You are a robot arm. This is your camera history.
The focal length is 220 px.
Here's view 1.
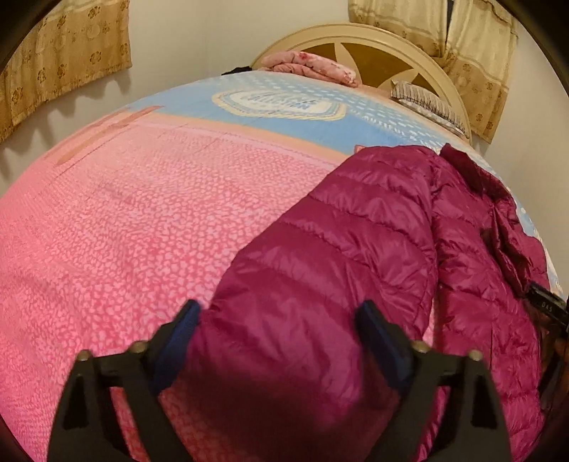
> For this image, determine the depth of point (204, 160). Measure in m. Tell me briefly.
It's 0.203 meters away.
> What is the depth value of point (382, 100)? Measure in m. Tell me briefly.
Depth: 0.804 meters.
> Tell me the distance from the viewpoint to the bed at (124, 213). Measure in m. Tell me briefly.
Approximately 0.142 meters.
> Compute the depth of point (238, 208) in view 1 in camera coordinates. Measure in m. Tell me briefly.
Estimated at 0.164 meters.
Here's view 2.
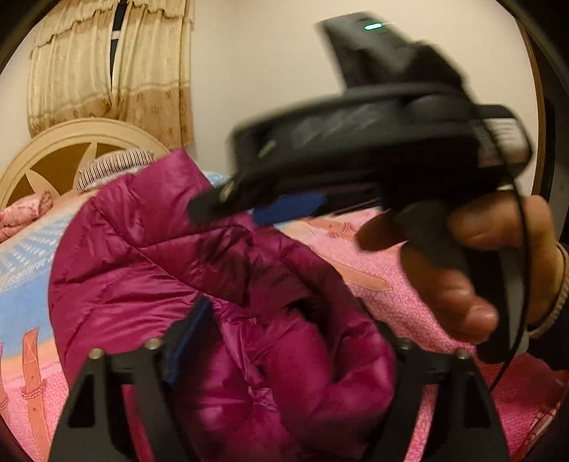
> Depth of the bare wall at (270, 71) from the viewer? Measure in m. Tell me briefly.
About 1.034 meters from the camera.
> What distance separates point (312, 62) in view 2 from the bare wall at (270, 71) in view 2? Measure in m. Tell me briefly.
0.281 meters
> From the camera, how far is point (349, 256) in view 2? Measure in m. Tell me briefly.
The camera is 0.362 meters from point (349, 256) in view 2.
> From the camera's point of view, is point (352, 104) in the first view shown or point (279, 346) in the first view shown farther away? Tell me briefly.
Farther: point (352, 104) in the first view shown
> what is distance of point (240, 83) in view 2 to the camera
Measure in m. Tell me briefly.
I'd say 1.165 meters.
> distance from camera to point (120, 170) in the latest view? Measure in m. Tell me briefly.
I'd estimate 0.973 meters.
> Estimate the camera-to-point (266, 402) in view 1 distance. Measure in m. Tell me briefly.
0.072 meters, roughly.
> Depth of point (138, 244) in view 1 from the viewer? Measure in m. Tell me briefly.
About 0.127 meters from the camera.
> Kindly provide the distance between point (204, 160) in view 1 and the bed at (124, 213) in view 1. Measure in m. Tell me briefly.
Somewhere around 0.098 meters.
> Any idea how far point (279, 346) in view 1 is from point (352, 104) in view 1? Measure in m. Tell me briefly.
About 0.669 meters.
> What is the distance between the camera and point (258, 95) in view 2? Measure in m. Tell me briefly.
I'd say 1.160 meters.
